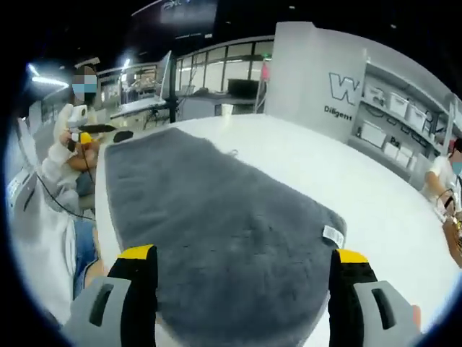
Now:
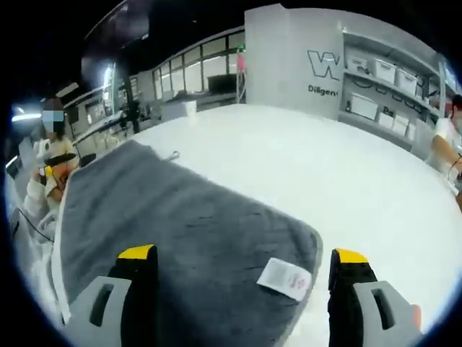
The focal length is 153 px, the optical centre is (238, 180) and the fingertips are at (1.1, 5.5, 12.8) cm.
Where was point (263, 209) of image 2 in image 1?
[312, 201]
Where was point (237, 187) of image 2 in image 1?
[290, 184]
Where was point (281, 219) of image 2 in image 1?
[324, 208]
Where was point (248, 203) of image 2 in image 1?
[302, 196]
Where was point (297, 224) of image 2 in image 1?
[334, 213]
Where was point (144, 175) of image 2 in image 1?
[210, 164]
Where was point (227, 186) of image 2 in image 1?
[284, 183]
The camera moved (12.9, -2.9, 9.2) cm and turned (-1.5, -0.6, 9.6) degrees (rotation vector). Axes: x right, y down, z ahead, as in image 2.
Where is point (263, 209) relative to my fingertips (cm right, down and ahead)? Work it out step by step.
Match in image 1: (312, 201)
Lens distortion: too large to triangulate
Depth by eye ≈ 19.8 cm
Right of the camera ≈ 3.4 cm
Down from the camera ≈ 3.9 cm
Offset = (right, down, depth) - fingertips = (3.4, 3.9, 19.8) - (1.1, 5.5, 12.8) = (2.3, -1.6, 7.0) cm
Would closing now pinch that exact spot? no
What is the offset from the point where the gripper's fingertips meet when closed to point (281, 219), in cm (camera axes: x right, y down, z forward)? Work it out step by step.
Match in image 1: (324, 208)
Lens distortion: too large to triangulate
Depth by eye ≈ 18.2 cm
Right of the camera ≈ 5.5 cm
Down from the camera ≈ 4.9 cm
Offset = (right, down, depth) - fingertips = (5.5, 4.9, 18.2) - (1.1, 5.5, 12.8) = (4.4, -0.6, 5.4) cm
Would closing now pinch that exact spot? no
